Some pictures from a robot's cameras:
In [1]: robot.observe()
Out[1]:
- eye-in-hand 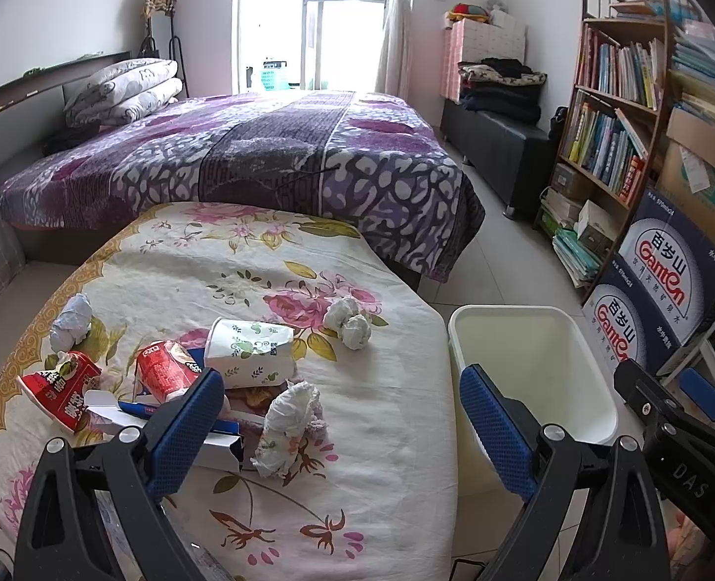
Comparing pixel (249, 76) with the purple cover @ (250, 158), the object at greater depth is pixel (249, 76).
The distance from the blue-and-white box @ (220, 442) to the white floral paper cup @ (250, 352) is 8.5 centimeters.
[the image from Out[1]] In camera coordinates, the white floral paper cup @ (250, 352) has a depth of 25.1 centimeters.
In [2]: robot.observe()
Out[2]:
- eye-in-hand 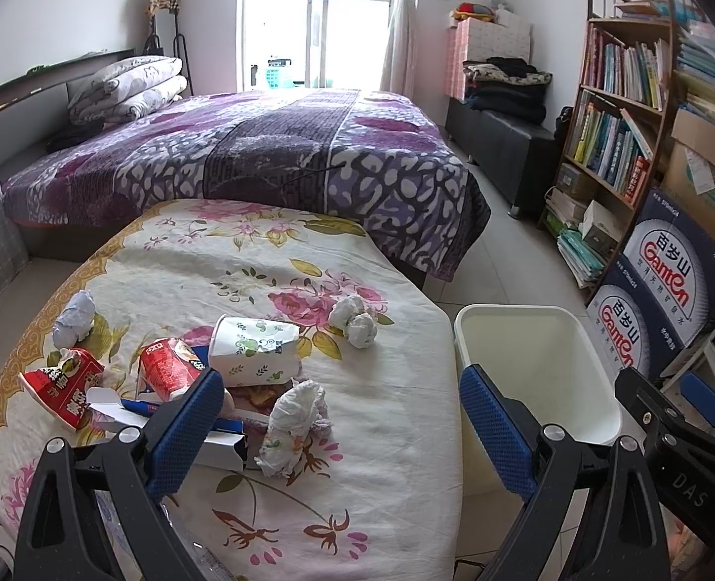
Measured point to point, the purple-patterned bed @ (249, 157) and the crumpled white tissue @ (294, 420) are 51.3 centimeters apart.
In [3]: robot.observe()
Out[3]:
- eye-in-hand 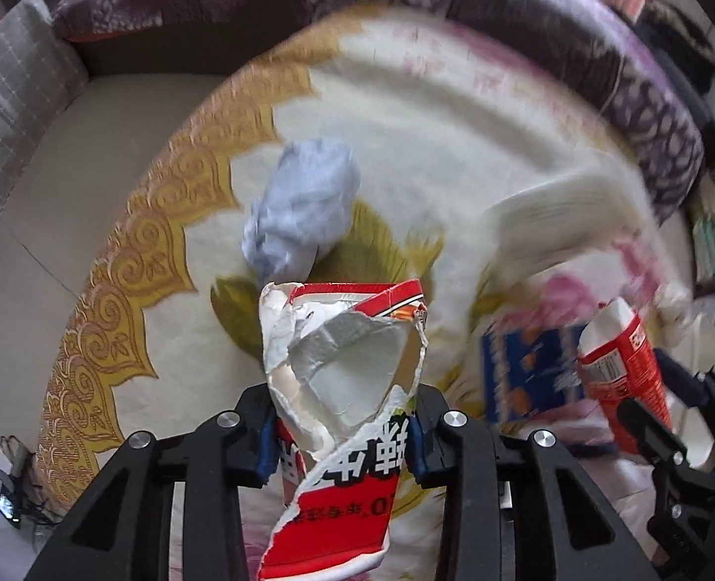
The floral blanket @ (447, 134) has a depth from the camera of 21.0 centimeters.
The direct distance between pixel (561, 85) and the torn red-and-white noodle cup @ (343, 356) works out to 44.1 centimeters.
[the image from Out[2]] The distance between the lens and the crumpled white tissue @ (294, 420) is 22.2 centimeters.
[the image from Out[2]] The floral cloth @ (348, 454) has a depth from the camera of 23.7 centimeters.
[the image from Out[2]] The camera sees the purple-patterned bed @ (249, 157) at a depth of 53.9 centimeters.
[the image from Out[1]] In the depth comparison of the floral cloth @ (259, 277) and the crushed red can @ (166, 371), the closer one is the crushed red can.
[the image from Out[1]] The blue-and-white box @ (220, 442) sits 19.1 centimeters from the camera.
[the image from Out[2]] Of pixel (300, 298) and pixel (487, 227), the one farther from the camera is pixel (487, 227).
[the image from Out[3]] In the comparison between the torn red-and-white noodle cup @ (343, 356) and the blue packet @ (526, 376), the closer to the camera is the torn red-and-white noodle cup.
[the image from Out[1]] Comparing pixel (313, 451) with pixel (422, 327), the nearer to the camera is pixel (313, 451).
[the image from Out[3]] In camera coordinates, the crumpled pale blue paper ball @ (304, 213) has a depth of 13.4 centimeters.
